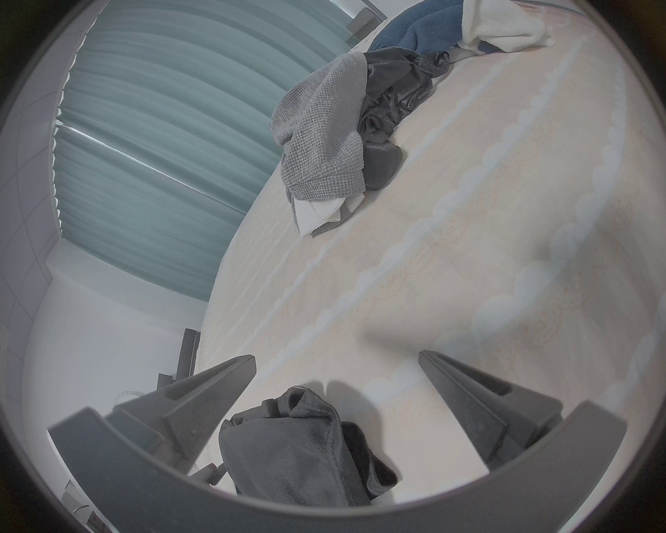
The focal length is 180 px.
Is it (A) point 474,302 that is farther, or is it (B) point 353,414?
(B) point 353,414

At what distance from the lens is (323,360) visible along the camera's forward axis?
0.488 ft

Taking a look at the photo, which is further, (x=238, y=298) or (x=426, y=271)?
(x=238, y=298)

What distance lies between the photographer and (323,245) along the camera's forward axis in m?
0.217

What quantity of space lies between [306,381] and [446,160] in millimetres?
234

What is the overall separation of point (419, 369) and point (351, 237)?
132 mm

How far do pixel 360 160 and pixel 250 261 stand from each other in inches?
17.30

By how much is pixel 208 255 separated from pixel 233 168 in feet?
3.392

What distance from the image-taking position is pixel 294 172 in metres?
0.159

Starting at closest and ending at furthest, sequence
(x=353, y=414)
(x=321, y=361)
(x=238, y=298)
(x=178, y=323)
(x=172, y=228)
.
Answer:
1. (x=353, y=414)
2. (x=321, y=361)
3. (x=238, y=298)
4. (x=172, y=228)
5. (x=178, y=323)

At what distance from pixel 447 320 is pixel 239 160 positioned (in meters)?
1.561

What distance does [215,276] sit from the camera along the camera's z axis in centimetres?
196.9

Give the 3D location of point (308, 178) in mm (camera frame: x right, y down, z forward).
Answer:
(-23, -81, 156)

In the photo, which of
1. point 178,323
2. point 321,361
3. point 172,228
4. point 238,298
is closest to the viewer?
point 321,361

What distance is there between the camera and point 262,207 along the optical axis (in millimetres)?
706

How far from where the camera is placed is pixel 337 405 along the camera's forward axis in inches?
4.71

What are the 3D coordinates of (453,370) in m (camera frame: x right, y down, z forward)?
(0.051, 0.043, 0.060)

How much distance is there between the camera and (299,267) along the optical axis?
24.4 centimetres

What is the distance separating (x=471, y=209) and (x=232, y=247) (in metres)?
1.179

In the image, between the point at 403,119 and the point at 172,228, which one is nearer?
the point at 403,119

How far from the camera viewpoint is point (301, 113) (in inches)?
6.94

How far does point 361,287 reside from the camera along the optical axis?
0.148 metres

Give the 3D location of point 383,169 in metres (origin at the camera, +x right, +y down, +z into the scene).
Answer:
(0.049, -0.094, 0.158)
